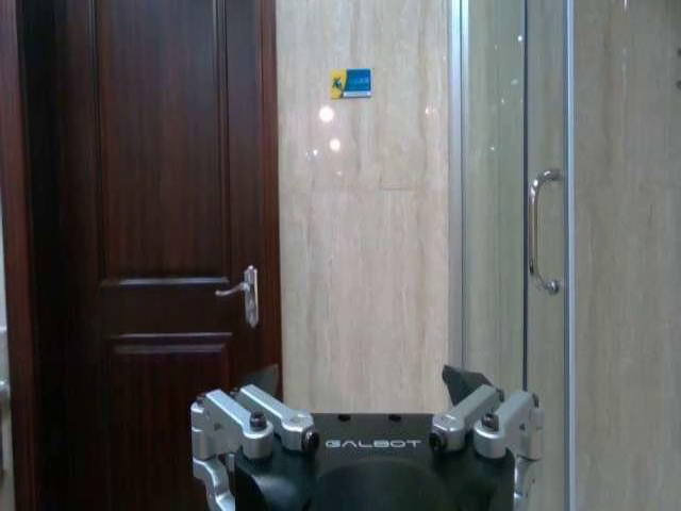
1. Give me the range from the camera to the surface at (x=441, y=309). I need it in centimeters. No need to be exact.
It's roughly 101 cm from the lens.
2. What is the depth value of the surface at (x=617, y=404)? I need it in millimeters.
995 mm, roughly.
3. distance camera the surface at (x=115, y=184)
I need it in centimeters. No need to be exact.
Roughly 113 cm from the viewpoint.
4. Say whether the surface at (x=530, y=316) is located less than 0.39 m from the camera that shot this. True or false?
False.
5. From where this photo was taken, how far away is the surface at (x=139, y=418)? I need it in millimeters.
Approximately 1133 mm.
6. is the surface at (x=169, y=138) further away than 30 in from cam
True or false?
True.
